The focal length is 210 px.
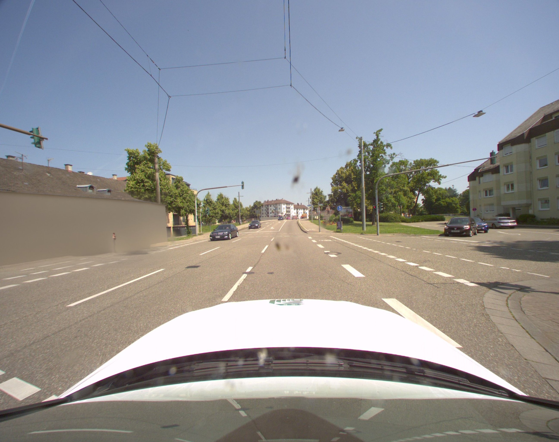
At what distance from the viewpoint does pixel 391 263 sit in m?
7.23

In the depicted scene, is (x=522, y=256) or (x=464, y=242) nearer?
(x=522, y=256)

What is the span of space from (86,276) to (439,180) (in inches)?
3071

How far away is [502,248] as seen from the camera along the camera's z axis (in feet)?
33.1

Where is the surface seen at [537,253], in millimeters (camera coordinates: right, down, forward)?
(10078, 1328, 8303)

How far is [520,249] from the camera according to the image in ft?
30.9

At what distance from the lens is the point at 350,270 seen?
21.0ft

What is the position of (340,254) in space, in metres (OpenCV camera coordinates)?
(2.62, 1.55, 9.54)

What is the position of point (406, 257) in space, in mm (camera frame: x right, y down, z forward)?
(4834, 1474, 8228)

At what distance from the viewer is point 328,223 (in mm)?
38389

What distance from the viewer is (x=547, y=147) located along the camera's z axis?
26.7 m

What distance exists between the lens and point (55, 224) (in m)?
24.7

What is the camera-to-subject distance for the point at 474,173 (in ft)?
136

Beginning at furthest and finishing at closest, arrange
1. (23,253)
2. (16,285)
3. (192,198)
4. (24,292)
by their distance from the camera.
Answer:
(192,198)
(23,253)
(16,285)
(24,292)

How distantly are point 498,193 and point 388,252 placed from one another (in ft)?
134

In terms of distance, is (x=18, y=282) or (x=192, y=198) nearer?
(x=18, y=282)

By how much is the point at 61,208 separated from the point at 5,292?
93.4ft

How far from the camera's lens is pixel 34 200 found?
2293 centimetres

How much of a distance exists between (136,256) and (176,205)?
19235 millimetres

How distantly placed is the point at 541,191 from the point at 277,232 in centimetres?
3526

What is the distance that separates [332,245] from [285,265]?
21.2 ft

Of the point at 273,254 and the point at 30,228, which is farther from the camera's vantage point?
the point at 30,228

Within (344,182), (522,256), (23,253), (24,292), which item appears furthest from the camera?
(344,182)
